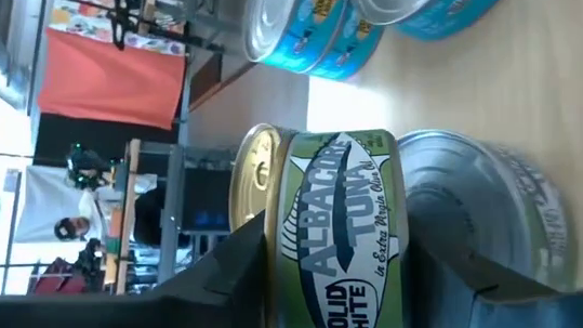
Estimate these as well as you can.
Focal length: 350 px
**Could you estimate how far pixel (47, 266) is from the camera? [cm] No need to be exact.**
I'd say 350 cm.

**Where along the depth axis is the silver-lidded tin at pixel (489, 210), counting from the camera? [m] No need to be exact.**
I'd say 0.12 m.

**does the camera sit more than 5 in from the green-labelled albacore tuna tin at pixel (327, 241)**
No.

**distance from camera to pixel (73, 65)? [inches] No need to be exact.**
157 in.

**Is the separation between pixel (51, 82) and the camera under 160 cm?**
No.

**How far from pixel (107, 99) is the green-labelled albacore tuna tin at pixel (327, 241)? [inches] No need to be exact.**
Just about 183 in.

